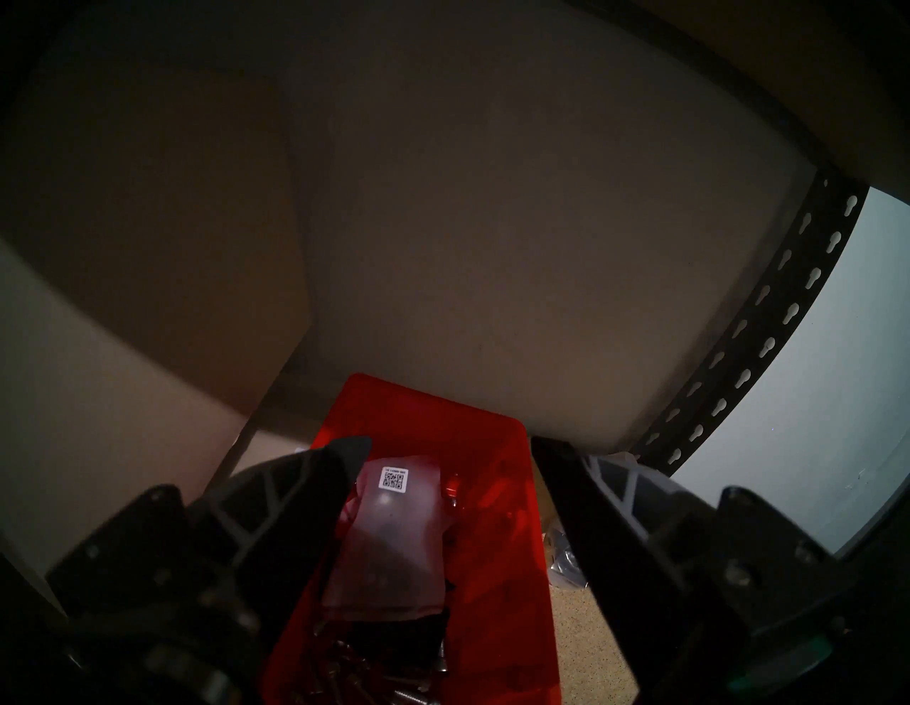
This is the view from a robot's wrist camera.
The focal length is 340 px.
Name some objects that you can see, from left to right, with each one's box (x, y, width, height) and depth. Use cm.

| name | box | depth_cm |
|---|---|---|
| red plastic bin | [262, 374, 299, 331] | 11.7 |
| clear plastic bag | [322, 457, 127, 164] | 14.1 |
| clear plastic bag | [545, 518, 42, 72] | 24.0 |
| metal screw | [724, 560, 29, 28] | 4.7 |

